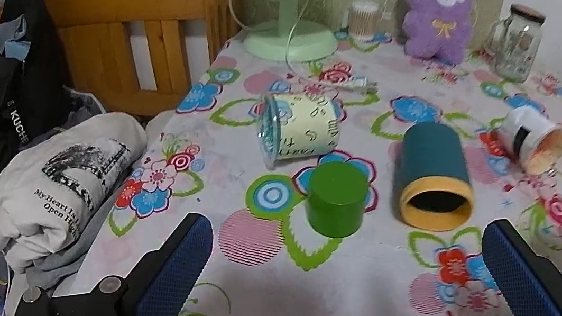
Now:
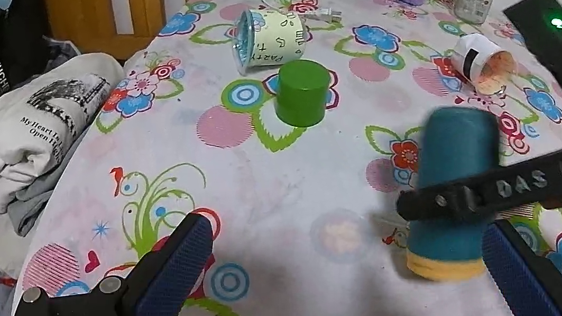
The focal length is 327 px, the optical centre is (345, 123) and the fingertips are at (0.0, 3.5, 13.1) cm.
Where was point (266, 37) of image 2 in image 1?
[294, 130]
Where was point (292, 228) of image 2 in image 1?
out of view
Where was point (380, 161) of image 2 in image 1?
[425, 277]
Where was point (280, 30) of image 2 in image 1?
[310, 121]
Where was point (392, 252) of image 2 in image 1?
out of view
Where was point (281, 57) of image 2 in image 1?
[312, 150]
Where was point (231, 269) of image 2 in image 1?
out of view
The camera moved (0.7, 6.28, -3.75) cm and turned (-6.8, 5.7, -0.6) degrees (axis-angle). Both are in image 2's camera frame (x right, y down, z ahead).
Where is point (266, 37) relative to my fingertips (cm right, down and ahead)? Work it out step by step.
In image 1: (294, 130)
Lens distortion: too large to triangulate
Depth ≈ 33.5 cm
Right of the camera ≈ -8.5 cm
Down from the camera ≈ -9.2 cm
From the fingertips = (right, down, depth) − fingertips = (-8.5, -9.2, 33.5) − (0.0, 3.5, 13.1) = (-8.5, -12.7, 20.4) cm
Between the fingers? no
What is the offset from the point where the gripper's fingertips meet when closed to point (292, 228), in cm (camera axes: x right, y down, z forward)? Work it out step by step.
In image 1: out of view, so can't triangulate
Depth ≈ 23.4 cm
Right of the camera ≈ -4.0 cm
Down from the camera ≈ 7.9 cm
From the fingertips = (right, down, depth) − fingertips = (-4.0, 7.9, 23.4) − (0.0, 3.5, 13.1) = (-4.0, 4.4, 10.3) cm
Between the fingers? no
